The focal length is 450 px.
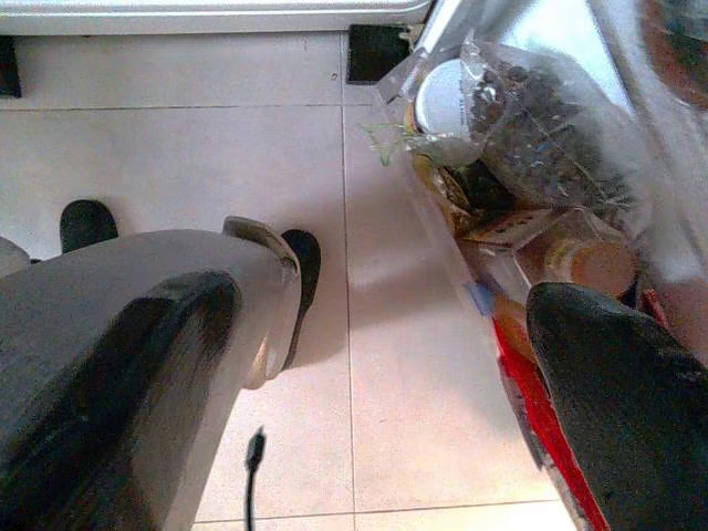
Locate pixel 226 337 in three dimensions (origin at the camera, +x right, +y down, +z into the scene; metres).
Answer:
(-0.029, 0.018, 0.102)

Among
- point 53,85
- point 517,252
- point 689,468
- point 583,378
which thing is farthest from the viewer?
point 53,85

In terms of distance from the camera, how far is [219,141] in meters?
0.607

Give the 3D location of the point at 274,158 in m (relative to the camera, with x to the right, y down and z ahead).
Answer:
(-0.108, -0.139, 0.615)

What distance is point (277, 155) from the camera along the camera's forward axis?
614 mm

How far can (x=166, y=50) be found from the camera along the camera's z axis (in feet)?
1.926

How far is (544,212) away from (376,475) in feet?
1.729

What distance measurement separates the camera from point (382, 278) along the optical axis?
2.135 feet

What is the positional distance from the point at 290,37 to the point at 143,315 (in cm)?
60.7

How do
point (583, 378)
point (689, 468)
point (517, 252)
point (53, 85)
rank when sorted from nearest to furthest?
1. point (689, 468)
2. point (583, 378)
3. point (517, 252)
4. point (53, 85)

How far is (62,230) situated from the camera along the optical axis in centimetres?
60.0

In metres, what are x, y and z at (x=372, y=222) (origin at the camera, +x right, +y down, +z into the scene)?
(0.026, -0.053, 0.634)

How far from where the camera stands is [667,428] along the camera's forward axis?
61mm

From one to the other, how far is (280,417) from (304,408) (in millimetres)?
38

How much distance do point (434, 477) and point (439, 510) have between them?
57 mm

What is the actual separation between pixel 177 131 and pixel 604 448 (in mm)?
630

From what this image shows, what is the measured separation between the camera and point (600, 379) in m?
0.076

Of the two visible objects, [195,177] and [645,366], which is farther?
[195,177]

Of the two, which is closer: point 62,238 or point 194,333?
point 194,333

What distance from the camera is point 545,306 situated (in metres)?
0.095

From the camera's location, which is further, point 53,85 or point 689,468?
point 53,85

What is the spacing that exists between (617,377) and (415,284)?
583 mm

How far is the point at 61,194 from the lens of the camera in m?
0.601
